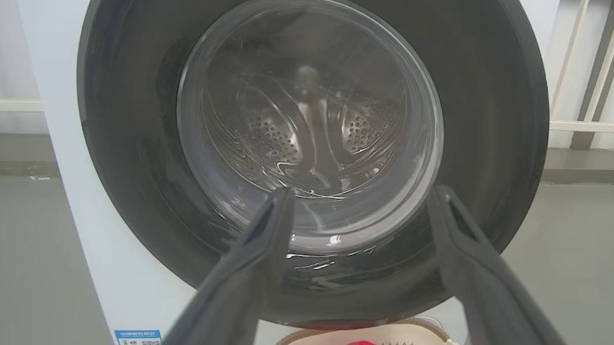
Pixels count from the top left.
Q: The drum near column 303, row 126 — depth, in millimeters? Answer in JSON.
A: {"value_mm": 464}
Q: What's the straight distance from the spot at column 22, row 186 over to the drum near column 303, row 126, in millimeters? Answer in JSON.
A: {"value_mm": 1133}
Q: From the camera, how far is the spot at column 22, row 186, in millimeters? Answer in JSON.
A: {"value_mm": 1181}
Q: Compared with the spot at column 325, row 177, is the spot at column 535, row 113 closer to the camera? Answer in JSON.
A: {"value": true}
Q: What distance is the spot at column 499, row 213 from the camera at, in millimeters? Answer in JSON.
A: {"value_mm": 343}
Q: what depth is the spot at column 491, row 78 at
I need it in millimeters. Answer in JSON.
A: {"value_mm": 294}
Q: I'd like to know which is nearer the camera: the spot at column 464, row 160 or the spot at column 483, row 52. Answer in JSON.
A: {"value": "spot at column 483, row 52"}
